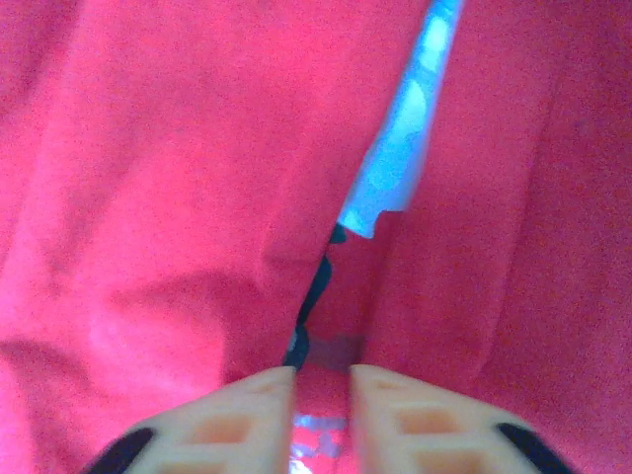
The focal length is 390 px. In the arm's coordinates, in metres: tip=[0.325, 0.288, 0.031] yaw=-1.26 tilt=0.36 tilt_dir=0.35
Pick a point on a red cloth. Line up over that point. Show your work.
Red cloth: at (185, 140)
Going straight down, the gripper lands at: (323, 370)
Offset right in the image ~ -0.032 m
Offset up in the image ~ 0.060 m
Image right, in the arm's axes = (cos(yaw), sin(yaw)) = (cos(-1.26), sin(-1.26)) = (0.306, -0.952)
Image up, in the arm's axes = (-sin(yaw), cos(yaw)) = (0.952, 0.306)
Move = offset right * image right + offset up * image up = -0.032 * (0.306, -0.952) + 0.060 * (0.952, 0.306) = (0.047, 0.049) m
Goal = tip + move = (0.325, 0.288) + (0.047, 0.049) = (0.372, 0.337) m
Distance to move = sqrt(0.047**2 + 0.049**2) = 0.068 m
Lined up already (within 0.02 m)? 0.068 >= 0.02, so no
